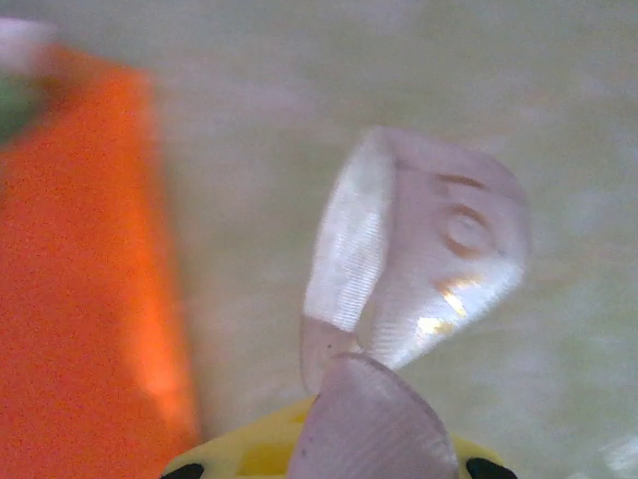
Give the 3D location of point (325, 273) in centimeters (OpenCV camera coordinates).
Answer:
(0.3, 1.7, 21.5)

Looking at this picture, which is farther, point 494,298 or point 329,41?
point 329,41

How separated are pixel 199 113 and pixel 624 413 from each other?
0.259m

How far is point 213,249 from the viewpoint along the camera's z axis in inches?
9.25

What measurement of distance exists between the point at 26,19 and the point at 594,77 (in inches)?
13.10

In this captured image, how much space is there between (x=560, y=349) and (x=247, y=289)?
15.6 cm

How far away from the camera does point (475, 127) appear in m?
0.207

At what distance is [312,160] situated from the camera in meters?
0.225

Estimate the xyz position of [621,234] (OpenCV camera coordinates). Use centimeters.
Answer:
(13.7, -0.2, 18.8)

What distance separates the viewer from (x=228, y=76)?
0.789 ft

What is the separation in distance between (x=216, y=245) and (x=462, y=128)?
0.465 feet

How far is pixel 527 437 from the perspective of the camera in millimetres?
191

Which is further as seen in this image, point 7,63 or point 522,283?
point 7,63

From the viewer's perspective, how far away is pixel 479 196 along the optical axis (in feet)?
0.665

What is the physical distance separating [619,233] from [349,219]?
0.124m

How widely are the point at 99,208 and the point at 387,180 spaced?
145 millimetres

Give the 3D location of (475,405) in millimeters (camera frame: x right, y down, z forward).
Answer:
(74, 78, 197)

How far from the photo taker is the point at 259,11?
0.783ft

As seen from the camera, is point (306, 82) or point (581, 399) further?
point (306, 82)

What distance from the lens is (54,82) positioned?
251 millimetres

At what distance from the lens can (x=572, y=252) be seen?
192mm
